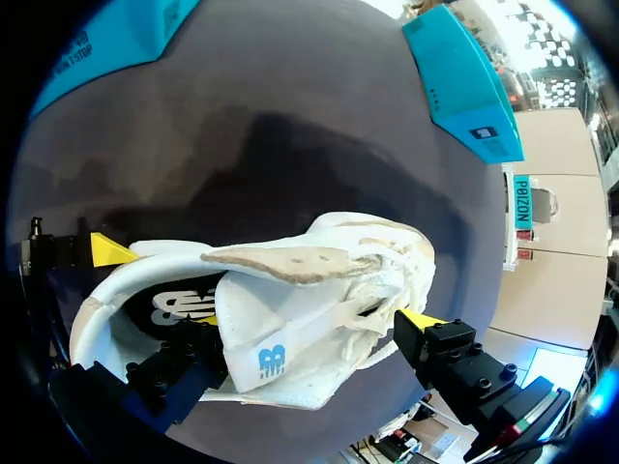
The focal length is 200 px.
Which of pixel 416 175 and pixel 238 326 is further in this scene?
pixel 416 175

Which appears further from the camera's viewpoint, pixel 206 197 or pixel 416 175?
pixel 416 175

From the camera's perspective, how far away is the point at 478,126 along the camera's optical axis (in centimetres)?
25.0

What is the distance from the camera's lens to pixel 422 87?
27.0cm

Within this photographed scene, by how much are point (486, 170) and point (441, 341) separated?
2.090 ft

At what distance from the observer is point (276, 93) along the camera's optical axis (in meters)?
0.158

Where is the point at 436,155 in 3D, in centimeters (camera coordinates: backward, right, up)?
(-28.5, 19.1, 13.9)

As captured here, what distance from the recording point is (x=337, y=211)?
199 mm

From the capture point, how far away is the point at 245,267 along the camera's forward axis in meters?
0.064

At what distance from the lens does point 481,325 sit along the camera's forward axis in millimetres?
522

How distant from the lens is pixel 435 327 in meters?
0.075

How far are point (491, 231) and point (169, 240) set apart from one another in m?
0.735

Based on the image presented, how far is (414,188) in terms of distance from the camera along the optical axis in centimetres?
25.6

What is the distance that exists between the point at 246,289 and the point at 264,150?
0.434ft

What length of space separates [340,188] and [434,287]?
0.791 ft

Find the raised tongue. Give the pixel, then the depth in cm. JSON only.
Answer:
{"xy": [266, 333], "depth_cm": 7.1}

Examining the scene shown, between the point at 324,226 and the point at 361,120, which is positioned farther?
the point at 361,120

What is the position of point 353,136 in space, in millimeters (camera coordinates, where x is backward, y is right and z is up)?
(-202, 33, 111)
